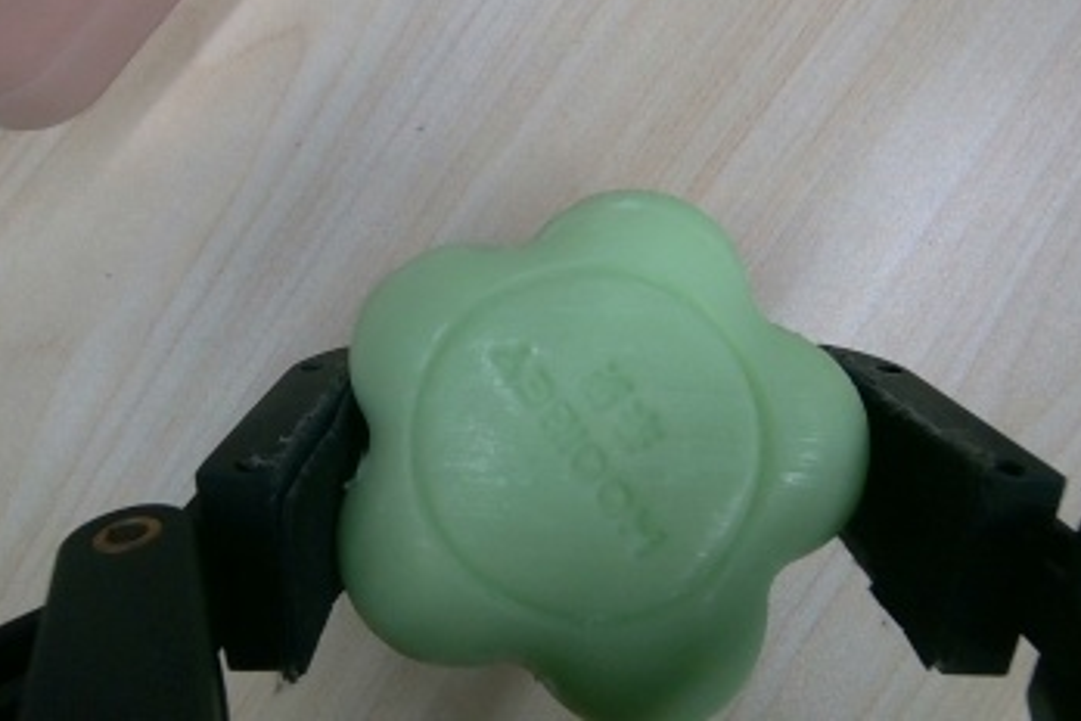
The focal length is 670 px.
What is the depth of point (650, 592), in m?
0.069
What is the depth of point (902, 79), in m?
0.138
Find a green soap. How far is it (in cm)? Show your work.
Location: (616, 461)
Edge pixels: (371, 438), (860, 471)
Size in pixels = √((860 − 371)² + (471 − 438)²) = 490 px
Real size ≈ 5.6 cm
Distance = focal length × real size ÷ size in pixels = 670 × 5.6 ÷ 490 = 7.7 cm
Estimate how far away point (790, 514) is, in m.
0.072
